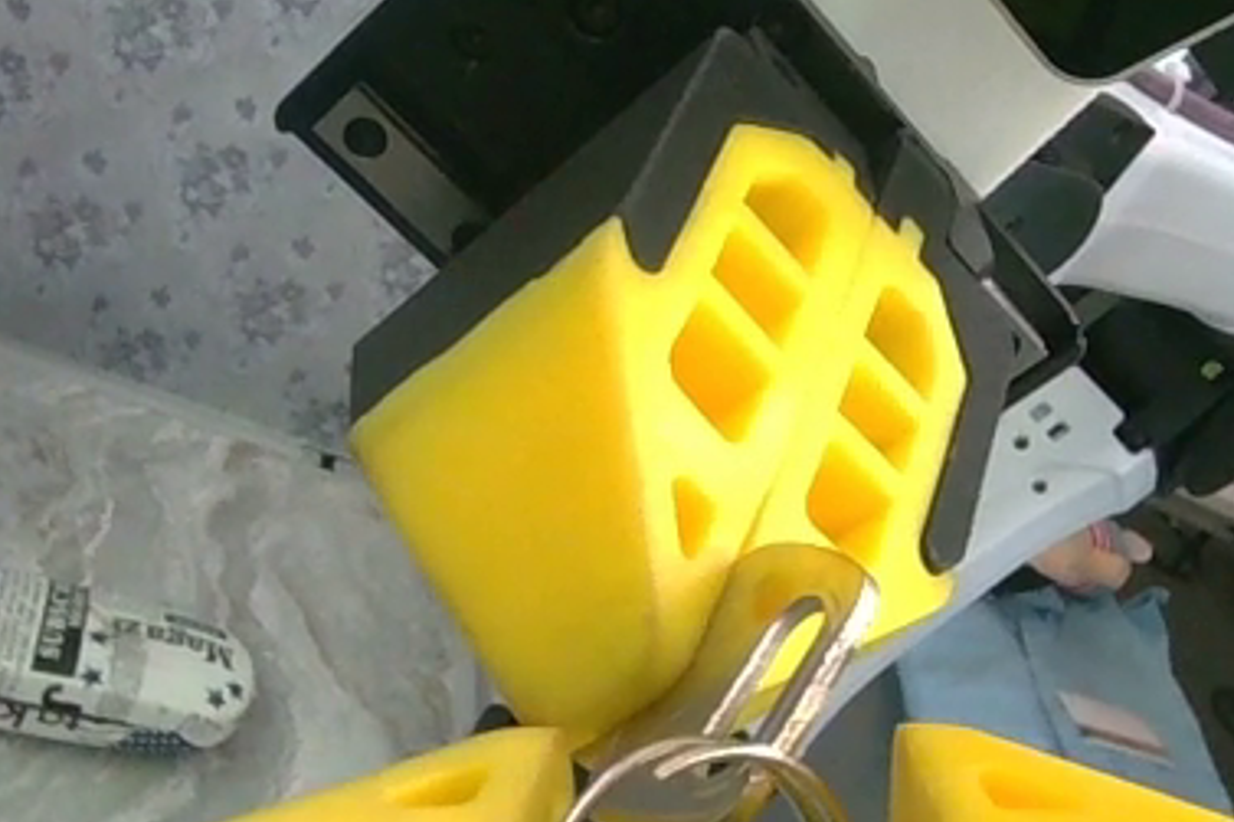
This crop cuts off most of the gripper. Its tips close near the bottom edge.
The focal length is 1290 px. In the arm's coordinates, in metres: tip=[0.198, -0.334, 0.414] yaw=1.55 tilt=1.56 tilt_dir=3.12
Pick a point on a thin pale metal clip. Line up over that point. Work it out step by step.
Thin pale metal clip: pixel (780, 623)
Going straight down, the gripper lands at: (731, 796)
Offset right in the picture ≈ -0.002 m
Offset up in the picture ≈ 0.007 m
Picture right, in the arm's axes = (cos(yaw), sin(yaw)) = (cos(1.55), sin(1.55)) = (0.021, 1.000)
Picture up, in the arm's axes = (-sin(yaw), cos(yaw)) = (-1.000, 0.021)
Move = offset right * picture right + offset up * picture up = -0.002 * (0.021, 1.000) + 0.007 * (-1.000, 0.021) = (-0.007, -0.002) m
New position = tip + move = (0.198, -0.334) + (-0.007, -0.002) = (0.191, -0.336) m
Length of the move = sqrt((-0.007)^2 + (-0.002)^2) = 0.007 m
Lined up before the move (within 0.02 m)? 0.007 < 0.02, so yes
